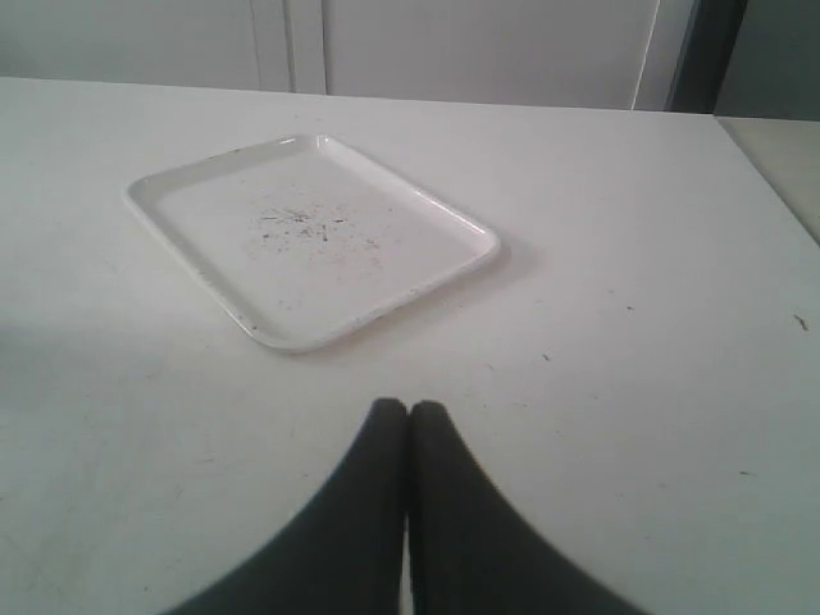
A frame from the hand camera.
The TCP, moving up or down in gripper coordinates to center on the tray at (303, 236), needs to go 60 mm down.
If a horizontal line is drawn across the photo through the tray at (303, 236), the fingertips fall below it.
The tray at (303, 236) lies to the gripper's left.
